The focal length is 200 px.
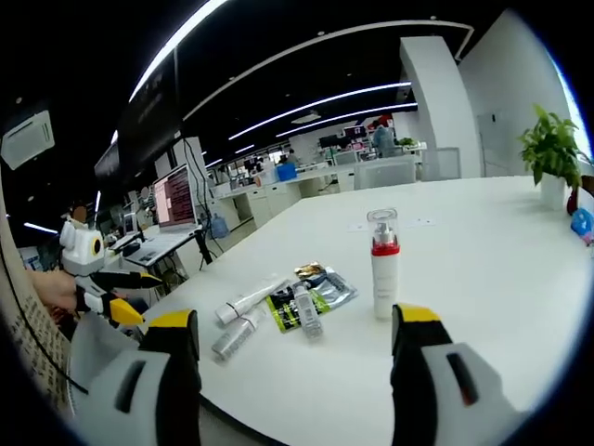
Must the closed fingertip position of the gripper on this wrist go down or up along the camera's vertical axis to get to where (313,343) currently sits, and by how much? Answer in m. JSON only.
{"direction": "down", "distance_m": 0.127}

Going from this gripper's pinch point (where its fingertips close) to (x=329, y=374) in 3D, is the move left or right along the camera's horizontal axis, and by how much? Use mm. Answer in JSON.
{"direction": "right", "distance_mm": 34}

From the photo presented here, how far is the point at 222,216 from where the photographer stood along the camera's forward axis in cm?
371.2

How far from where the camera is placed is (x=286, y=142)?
17.101ft

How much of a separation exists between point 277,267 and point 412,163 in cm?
106.4

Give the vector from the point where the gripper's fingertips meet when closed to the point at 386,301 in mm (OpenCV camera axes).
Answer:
(119, 56, 110)

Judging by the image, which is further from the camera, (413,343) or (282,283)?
(282,283)

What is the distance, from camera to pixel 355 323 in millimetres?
266

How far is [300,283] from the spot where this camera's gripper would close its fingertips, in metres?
0.278

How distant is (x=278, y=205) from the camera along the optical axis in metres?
2.961

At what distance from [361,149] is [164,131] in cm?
487.0

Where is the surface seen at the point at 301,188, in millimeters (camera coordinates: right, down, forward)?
(112, -586, 3299)

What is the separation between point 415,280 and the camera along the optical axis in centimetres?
30.7

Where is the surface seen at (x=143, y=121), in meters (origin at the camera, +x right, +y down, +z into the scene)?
(-0.569, -0.381, 0.492)

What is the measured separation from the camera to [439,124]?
1718 millimetres

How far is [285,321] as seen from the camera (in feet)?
1.027

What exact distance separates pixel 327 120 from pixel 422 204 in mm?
5118

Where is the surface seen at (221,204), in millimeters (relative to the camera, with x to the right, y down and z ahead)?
(-1476, -354, 3730)

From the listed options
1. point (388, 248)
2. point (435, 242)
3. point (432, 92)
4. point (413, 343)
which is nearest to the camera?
point (413, 343)

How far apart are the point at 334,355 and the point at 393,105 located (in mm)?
6187

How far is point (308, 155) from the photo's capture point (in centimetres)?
526.1

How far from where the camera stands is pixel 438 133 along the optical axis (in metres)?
1.779

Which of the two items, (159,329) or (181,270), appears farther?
(181,270)

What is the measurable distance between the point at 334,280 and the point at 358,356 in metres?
0.191

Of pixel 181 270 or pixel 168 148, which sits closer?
pixel 168 148

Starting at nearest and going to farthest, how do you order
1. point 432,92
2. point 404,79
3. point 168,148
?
1. point 168,148
2. point 432,92
3. point 404,79

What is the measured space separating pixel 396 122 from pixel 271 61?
408.6cm
